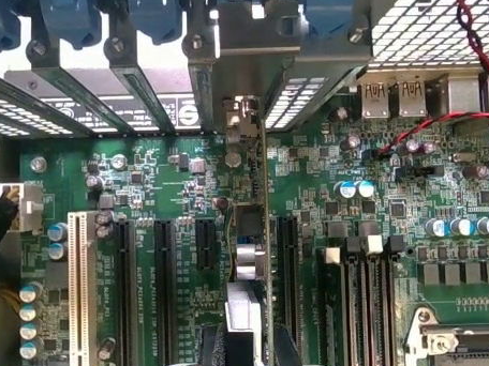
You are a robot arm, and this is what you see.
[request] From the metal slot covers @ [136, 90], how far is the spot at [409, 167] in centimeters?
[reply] 14.8 centimetres
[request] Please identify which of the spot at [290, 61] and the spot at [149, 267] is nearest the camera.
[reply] the spot at [290, 61]
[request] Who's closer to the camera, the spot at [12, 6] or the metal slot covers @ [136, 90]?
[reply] the spot at [12, 6]
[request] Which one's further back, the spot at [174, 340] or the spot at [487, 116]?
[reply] the spot at [174, 340]
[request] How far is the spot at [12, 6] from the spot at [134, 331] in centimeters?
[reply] 16.2 centimetres
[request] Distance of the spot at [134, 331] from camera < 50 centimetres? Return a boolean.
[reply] true
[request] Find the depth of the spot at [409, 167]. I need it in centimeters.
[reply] 21.9 centimetres
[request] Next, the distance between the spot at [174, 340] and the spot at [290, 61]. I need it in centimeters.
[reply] 15.5 centimetres
